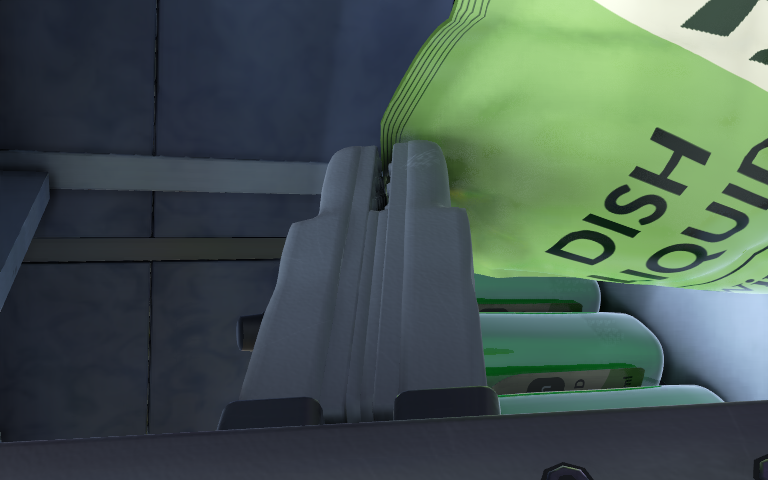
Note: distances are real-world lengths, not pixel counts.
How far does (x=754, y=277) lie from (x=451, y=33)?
0.125 metres

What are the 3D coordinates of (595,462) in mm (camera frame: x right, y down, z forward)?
(19, 20, 61)

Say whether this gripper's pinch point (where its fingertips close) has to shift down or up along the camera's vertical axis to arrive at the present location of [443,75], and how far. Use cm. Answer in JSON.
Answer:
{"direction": "up", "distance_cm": 2.4}

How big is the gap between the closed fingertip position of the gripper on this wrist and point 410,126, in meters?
0.017

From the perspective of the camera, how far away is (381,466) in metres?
0.063

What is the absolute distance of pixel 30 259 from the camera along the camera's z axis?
0.449 metres

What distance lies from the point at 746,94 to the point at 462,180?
0.206ft

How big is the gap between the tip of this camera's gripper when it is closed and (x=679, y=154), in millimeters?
65

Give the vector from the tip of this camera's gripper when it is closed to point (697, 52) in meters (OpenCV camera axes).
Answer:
(0.061, -0.028, -0.016)

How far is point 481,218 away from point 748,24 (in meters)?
0.070

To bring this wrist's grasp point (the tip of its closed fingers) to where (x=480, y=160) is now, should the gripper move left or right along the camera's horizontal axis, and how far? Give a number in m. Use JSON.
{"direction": "right", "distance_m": 0.020}

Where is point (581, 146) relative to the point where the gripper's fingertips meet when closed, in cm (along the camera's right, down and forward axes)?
(4.2, -1.2, -0.2)

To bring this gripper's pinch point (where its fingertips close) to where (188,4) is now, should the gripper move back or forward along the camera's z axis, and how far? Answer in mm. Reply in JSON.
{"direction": "forward", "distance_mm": 253}

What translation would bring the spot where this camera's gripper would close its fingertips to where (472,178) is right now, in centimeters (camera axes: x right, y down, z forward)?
(1.8, -0.5, 0.5)

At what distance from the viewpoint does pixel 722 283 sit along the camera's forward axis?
198 millimetres

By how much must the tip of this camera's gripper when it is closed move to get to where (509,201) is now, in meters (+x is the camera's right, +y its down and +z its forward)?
(0.028, 0.000, 0.010)

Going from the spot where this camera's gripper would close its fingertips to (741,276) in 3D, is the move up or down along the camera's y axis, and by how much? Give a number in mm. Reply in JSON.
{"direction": "down", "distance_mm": 20}

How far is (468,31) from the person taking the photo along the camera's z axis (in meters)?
0.130

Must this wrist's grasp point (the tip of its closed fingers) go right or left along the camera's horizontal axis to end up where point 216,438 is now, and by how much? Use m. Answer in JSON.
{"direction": "left", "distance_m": 0.019}

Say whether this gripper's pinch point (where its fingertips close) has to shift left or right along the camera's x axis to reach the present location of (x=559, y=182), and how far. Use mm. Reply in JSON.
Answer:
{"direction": "right", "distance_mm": 38}
